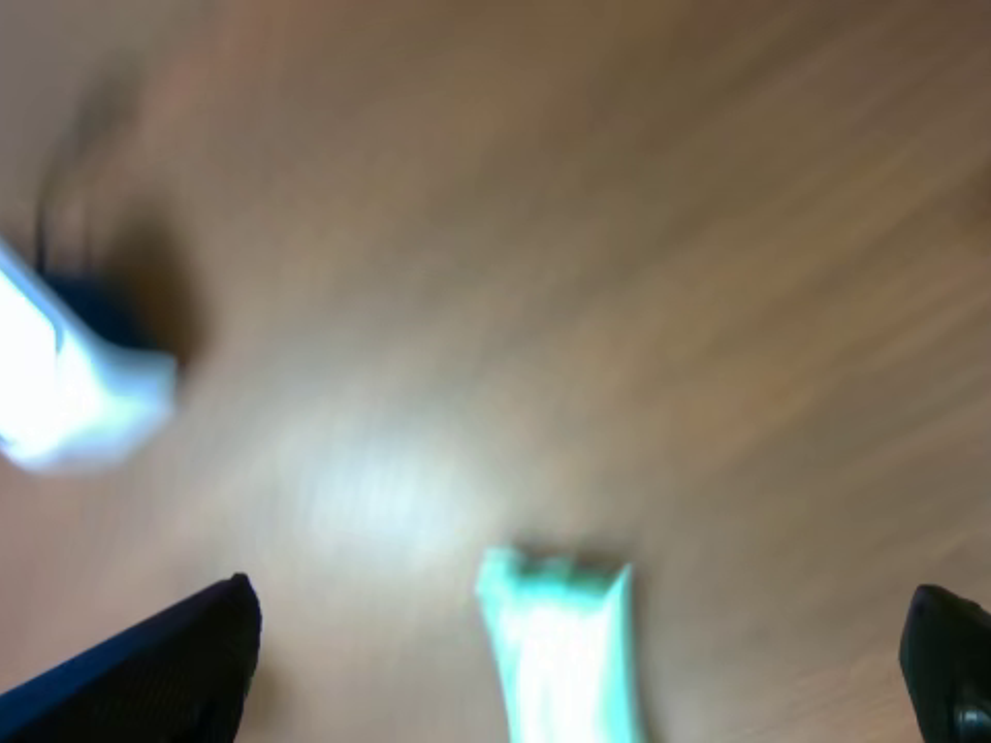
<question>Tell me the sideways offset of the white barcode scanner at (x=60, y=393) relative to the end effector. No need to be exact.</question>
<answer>Left 30 centimeters</answer>
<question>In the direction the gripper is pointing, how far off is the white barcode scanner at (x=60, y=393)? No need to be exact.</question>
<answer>27 centimeters</answer>
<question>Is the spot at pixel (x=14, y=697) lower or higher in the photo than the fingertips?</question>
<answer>Lower</answer>
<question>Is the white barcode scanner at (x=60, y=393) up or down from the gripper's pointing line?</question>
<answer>Down</answer>
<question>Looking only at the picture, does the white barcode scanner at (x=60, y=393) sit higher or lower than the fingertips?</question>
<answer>Higher</answer>
